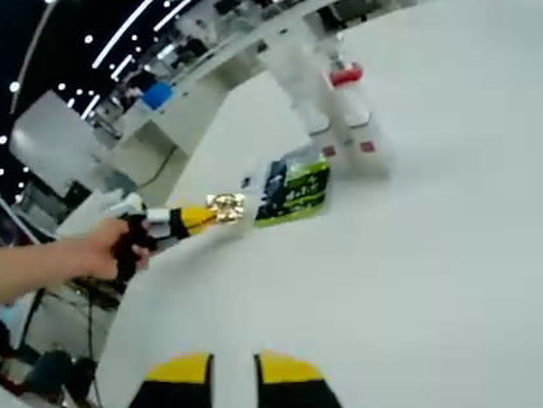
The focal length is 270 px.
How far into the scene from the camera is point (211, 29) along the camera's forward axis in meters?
4.84

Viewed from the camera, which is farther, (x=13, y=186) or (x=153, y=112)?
(x=13, y=186)

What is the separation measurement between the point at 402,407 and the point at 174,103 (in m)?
2.91

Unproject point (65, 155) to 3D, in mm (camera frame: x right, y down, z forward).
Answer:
(-3239, -893, 3409)

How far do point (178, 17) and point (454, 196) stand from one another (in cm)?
624.7

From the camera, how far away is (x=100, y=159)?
3643 mm

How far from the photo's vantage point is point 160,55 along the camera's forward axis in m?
4.71

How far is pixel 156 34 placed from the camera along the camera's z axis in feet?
14.91

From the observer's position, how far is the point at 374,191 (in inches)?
12.15

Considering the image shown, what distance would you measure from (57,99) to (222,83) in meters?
3.19

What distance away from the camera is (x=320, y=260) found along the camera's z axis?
0.29m

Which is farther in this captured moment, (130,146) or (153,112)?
(130,146)

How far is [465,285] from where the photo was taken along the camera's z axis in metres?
0.18

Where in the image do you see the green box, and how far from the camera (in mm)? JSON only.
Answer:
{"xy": [292, 190], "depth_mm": 394}

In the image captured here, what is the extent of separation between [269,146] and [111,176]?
13.428 ft

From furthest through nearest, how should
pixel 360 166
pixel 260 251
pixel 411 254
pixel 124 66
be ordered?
pixel 124 66
pixel 260 251
pixel 360 166
pixel 411 254

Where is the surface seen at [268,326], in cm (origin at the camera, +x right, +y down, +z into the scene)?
(-0.1, 12.9, 26.8)

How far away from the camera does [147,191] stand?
3.43 m
